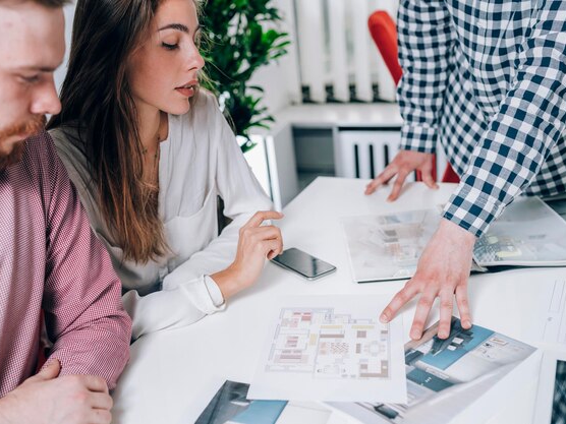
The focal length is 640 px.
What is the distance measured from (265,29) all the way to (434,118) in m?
1.84

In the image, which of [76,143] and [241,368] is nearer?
[241,368]

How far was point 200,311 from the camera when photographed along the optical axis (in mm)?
1110

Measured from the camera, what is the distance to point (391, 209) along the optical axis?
4.84ft

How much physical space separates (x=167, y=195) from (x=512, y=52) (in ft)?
2.52

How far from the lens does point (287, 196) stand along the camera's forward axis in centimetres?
332

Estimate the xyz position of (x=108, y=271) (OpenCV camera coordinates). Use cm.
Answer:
(-28, 10, 104)

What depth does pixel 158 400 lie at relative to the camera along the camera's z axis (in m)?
0.91

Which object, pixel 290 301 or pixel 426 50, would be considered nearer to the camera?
pixel 290 301

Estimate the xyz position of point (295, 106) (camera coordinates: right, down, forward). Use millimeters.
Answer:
(69, -572, 3481)

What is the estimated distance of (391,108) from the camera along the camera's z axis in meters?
3.22

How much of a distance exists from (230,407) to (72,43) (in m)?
0.74

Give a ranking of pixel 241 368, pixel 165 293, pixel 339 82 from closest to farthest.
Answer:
pixel 241 368 < pixel 165 293 < pixel 339 82

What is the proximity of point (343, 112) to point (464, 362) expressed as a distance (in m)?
2.43

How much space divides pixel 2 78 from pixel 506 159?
0.82m

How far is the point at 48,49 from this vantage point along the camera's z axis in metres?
0.78

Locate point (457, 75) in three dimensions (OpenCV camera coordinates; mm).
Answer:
(434, -339, 1604)

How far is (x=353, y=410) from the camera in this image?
840 mm

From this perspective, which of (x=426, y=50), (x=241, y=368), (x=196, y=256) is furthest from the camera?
(x=426, y=50)

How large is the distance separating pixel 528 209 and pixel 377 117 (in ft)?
5.74

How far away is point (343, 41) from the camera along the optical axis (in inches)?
126

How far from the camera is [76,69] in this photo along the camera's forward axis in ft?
3.93

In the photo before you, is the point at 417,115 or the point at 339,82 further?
the point at 339,82
